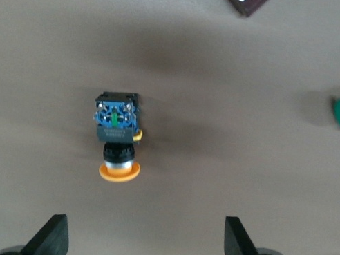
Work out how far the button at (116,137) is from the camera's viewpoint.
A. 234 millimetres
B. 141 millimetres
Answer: A
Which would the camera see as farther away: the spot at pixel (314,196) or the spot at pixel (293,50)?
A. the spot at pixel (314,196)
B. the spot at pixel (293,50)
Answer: A
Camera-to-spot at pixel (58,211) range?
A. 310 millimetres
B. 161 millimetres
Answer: A
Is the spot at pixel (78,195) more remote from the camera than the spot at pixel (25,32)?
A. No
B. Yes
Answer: B
